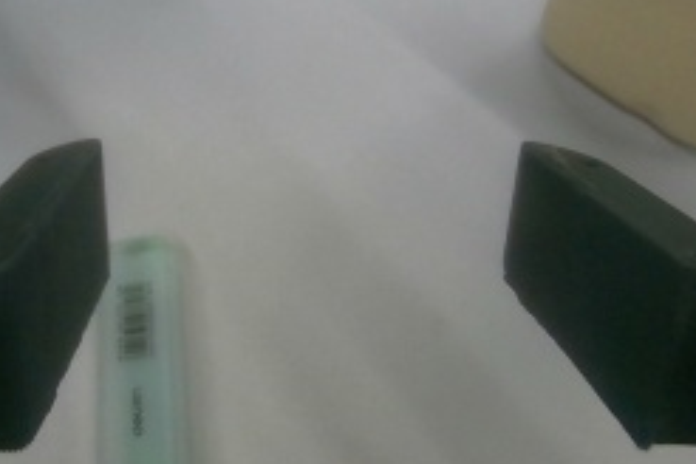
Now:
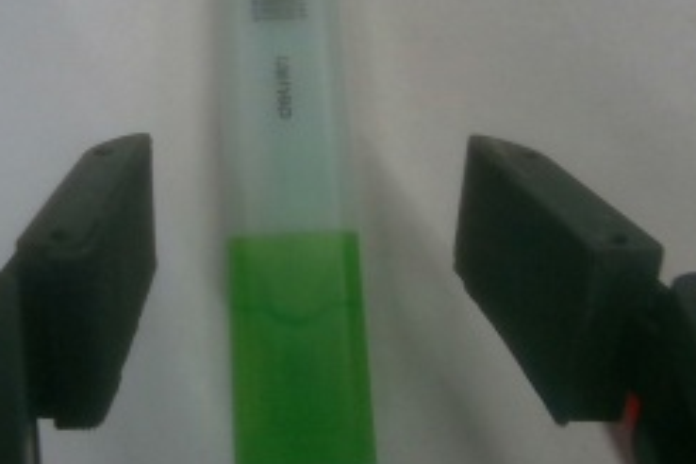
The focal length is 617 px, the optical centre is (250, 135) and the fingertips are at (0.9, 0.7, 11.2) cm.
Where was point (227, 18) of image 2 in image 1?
[103, 357]
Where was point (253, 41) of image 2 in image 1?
[117, 375]
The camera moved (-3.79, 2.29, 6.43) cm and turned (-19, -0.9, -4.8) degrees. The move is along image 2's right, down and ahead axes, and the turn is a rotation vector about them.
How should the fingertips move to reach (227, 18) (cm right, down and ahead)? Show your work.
Same point in image 1: (103, 357)
Lens distortion: small
Without the rotation = (103, 357) rotated by (19, 0.9, 4.8) degrees = (113, 132)
Disparity in x = 113 - 227 = -114 px
Pixels from centre = 113 - 250 = -137 px
Depth = (focal length * move right - pixels from centre * move ahead) / disparity = (617 * (-3.79) - (-137) * 6.43) / (-114) = (-2338.43 - (-880.91)) / (-114) = -1457.52 / (-114) = 12.8 cm
Right of the camera = (x - centre x) * depth / focal length = (227 - 250) * 12.8 / 617 = -0.5 cm
Down from the camera = (y - centre y) * depth / focal length = (18 - 135) * 12.8 / 617 = -2.4 cm
From the fingertips = (right, down, depth) - fingertips = (-0.5, -2.4, 12.8) - (0.9, 0.7, 11.2) = (-1.4, -3.1, 1.6) cm
Would the fingertips close on that exact spot? no
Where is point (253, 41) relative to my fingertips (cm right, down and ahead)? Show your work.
Same point in image 1: (117, 375)
Lens distortion: small
Without the rotation = (117, 375) rotated by (19, 0.9, 4.8) degrees = (125, 149)
Disparity in x = 125 - 253 = -128 px
Pixels from centre = 125 - 250 = -125 px
Depth = (focal length * move right - pixels from centre * move ahead) / disparity = (617 * (-3.79) - (-125) * 6.43) / (-128) = (-2338.43 - (-803.75)) / (-128) = -1534.68 / (-128) = 12.0 cm
Right of the camera = (x - centre x) * depth / focal length = (253 - 250) * 12.0 / 617 = 0.1 cm
Down from the camera = (y - centre y) * depth / focal length = (41 - 135) * 12.0 / 617 = -1.8 cm
From the fingertips = (right, down, depth) - fingertips = (0.1, -1.8, 12.0) - (0.9, 0.7, 11.2) = (-0.8, -2.5, 0.8) cm
Would the fingertips close on that exact spot? no
